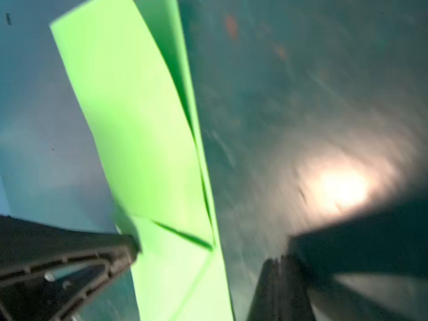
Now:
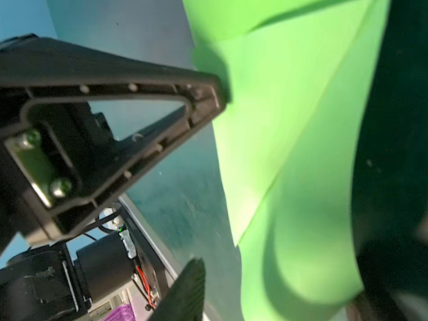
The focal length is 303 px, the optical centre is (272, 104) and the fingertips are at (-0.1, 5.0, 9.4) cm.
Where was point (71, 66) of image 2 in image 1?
[16, 253]
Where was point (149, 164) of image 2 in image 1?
[75, 309]
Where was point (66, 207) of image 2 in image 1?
out of view
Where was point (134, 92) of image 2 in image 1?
[66, 263]
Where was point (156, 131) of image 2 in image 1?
[82, 281]
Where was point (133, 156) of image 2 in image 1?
[63, 306]
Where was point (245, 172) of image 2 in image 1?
[155, 301]
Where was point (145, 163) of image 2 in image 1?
[72, 309]
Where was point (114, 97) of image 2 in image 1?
[51, 268]
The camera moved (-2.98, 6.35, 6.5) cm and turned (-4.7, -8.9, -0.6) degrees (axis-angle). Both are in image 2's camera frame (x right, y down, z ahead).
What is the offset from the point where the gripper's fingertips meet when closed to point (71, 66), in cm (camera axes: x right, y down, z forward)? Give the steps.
Same point in image 1: (16, 253)
Lens distortion: small, but non-square pixels can throw off triangulation
Depth by eye ≈ 10.1 cm
Right of the camera = (x − centre x) × depth ÷ focal length = (71 − 272) × 10.1 ÷ 303 = -6.7 cm
Down from the camera = (y − centre y) × depth ÷ focal length = (66 − 104) × 10.1 ÷ 303 = -1.3 cm
Offset = (right, down, depth) − fingertips = (-6.7, -1.3, 10.1) − (-0.1, 5.0, 9.4) = (-6.6, -6.3, 0.7) cm
Between the fingers? no
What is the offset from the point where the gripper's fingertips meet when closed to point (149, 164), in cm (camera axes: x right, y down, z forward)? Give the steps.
Same point in image 1: (75, 309)
Lens distortion: small, but non-square pixels can throw off triangulation
Depth by eye ≈ 11.6 cm
Right of the camera ≈ -4.7 cm
Down from the camera ≈ 2.1 cm
Offset = (right, down, depth) − fingertips = (-4.7, 2.1, 11.6) − (-0.1, 5.0, 9.4) = (-4.6, -2.9, 2.2) cm
Between the fingers? no
